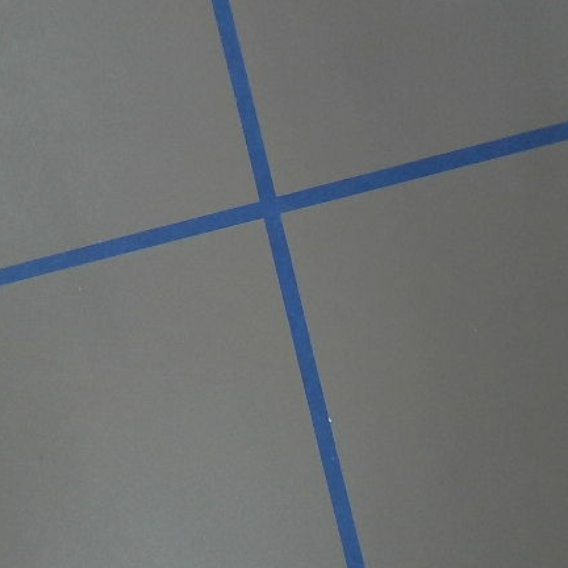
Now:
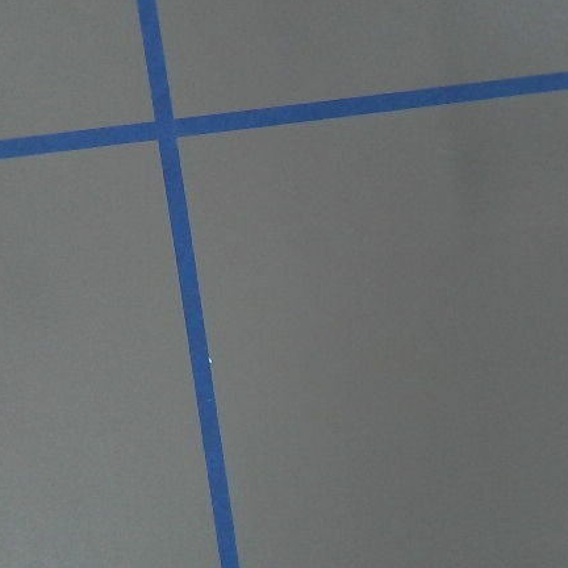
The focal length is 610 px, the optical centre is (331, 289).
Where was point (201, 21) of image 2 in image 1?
[293, 104]
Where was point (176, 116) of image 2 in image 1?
[278, 194]
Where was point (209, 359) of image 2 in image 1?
[329, 419]
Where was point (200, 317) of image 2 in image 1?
[316, 379]
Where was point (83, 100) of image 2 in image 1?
[195, 191]
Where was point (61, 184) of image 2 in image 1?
[183, 269]
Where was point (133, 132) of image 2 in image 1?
[241, 214]
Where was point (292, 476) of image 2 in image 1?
[418, 527]
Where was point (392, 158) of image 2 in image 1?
[488, 208]
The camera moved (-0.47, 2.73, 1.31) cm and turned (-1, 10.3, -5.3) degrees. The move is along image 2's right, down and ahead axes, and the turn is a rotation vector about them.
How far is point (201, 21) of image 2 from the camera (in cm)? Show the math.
Match in image 1: (293, 104)
Lens distortion: small
Corrected for the turn = (293, 104) rotated by (1, -10.3, 5.3) degrees = (199, 79)
Disparity in y = 79 − 21 = 58 px
Pixels from centre = 79 − 289 = -210 px
Depth = (focal length × move down − pixels from centre × move ahead) ÷ disparity = (610 × 2.73 − (-210) × 1.31) ÷ 58 = (1665.3 − (-275.1)) ÷ 58 = 1940.4 ÷ 58 = 33.5 cm
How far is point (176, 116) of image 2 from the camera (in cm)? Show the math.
Match in image 1: (278, 194)
Lens distortion: small
Corrected for the turn = (278, 194) rotated by (1, -10.3, 5.3) degrees = (174, 170)
Disparity in y = 170 − 116 = 54 px
Pixels from centre = 170 − 289 = -119 px
Depth = (focal length × move down − pixels from centre × move ahead) ÷ disparity = (610 × 2.73 − (-119) × 1.31) ÷ 54 = (1665.3 − (-155.89)) ÷ 54 = 1821.19 ÷ 54 = 33.7 cm
